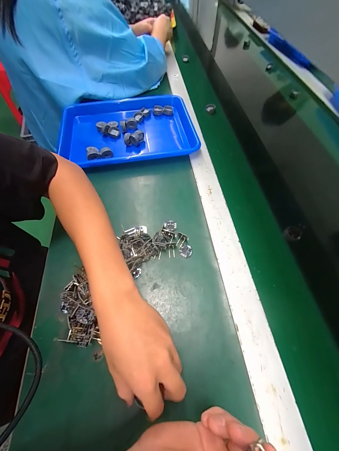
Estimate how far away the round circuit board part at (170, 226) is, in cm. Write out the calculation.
Edge pixels: (162, 226), (176, 226)
Real span: about 2.8 cm
Span in the image = 176 - 162 = 14 px
Focal length: about 190 px
Depth = focal length * real span / span in the image = 190 * 2.8 / 14 = 38.0 cm
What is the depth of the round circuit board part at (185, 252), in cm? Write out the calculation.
Edge pixels: (185, 244), (185, 258)
Real span: about 2.6 cm
Span in the image = 258 - 244 = 14 px
Depth = focal length * real span / span in the image = 190 * 2.6 / 14 = 35.3 cm
